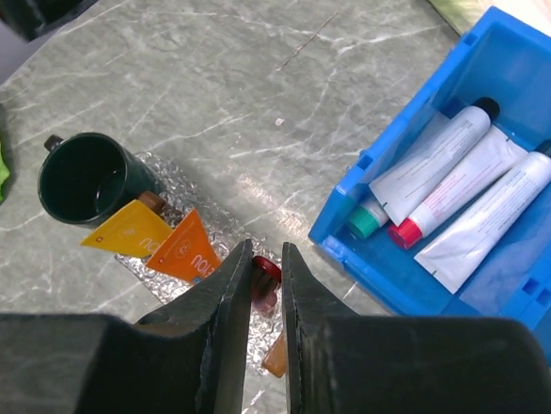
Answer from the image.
<question>How much farther than the point at (353, 223) is the point at (322, 8) from the camera, in millimeters?</question>
<answer>~98 mm</answer>
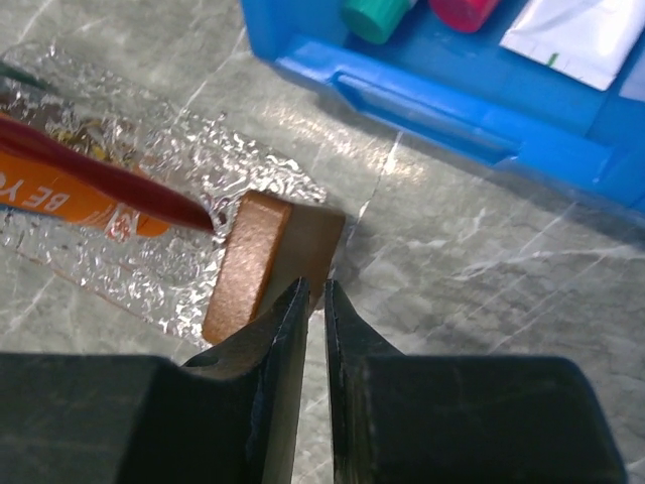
<question>How much farther than the point at (458, 238) is the point at (78, 333) from the camera, in millimeters?</question>
<answer>~73 mm</answer>
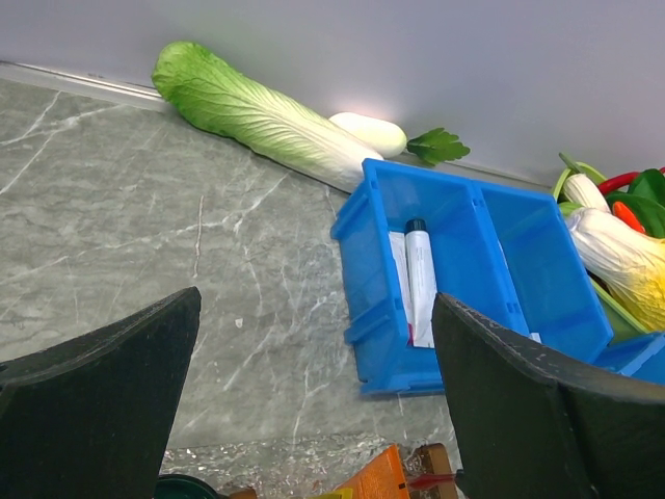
<question>How much farther than the point at (19, 258) is the point at (181, 162) from the camera, in millimeters?</question>
<answer>~116 mm</answer>
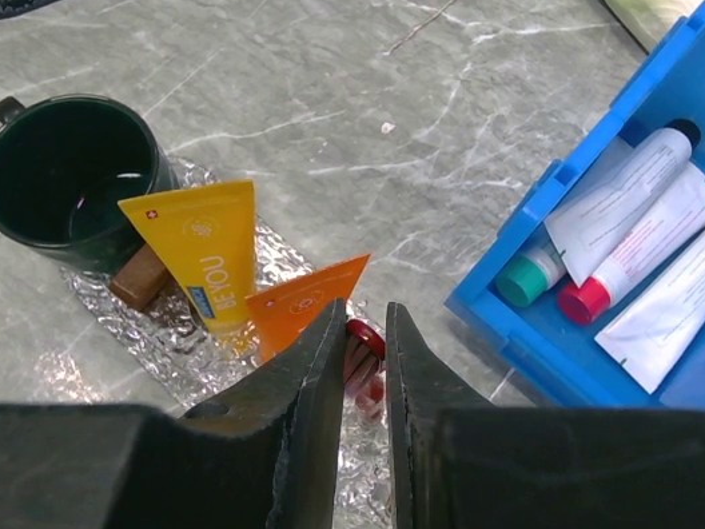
<question>How much farther than the point at (196, 414) is the point at (355, 214) from the camera, in millimeters?</question>
<answer>~292 mm</answer>
